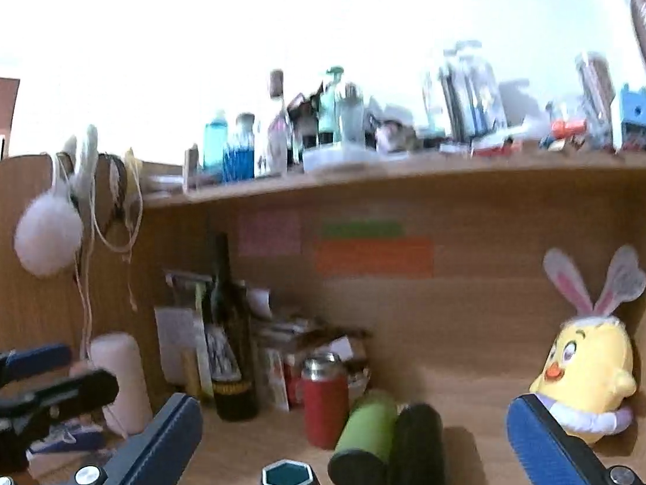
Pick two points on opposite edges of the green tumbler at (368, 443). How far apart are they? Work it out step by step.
True size ≈ 6.0 cm
Opposite edges: (338, 439), (391, 446)
Size in the image = sqrt((391 - 338)^2 + (446 - 439)^2) = 53 px
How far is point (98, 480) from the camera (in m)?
0.060
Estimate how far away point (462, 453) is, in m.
0.437
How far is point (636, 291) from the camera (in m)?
0.367
